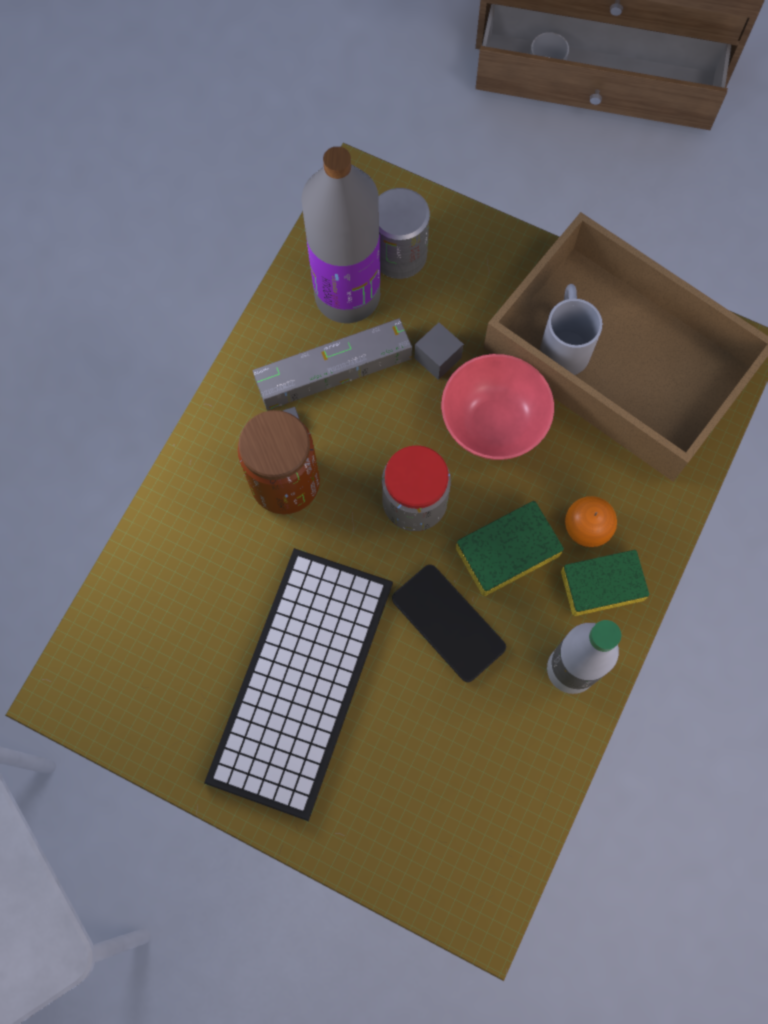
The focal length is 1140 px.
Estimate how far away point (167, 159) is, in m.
2.67
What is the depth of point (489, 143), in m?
2.68
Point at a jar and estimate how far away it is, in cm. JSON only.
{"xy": [415, 488], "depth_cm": 133.6}
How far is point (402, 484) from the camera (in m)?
1.34
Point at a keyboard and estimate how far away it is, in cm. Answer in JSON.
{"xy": [299, 684], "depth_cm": 136.3}
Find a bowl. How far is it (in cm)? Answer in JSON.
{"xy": [497, 406], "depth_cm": 147.3}
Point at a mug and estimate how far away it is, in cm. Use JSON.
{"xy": [572, 330], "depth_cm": 149.5}
